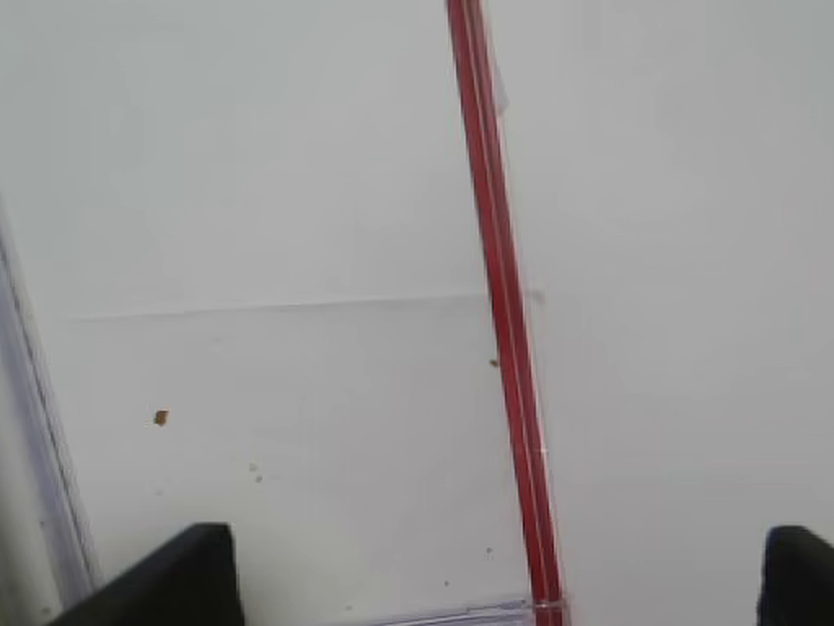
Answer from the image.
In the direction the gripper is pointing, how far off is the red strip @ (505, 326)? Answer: About 15.5 cm.
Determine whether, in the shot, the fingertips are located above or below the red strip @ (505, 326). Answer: The fingertips appear below the red strip @ (505, 326) in the shot.
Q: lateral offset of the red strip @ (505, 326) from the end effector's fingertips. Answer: Probably 0.3 cm right.
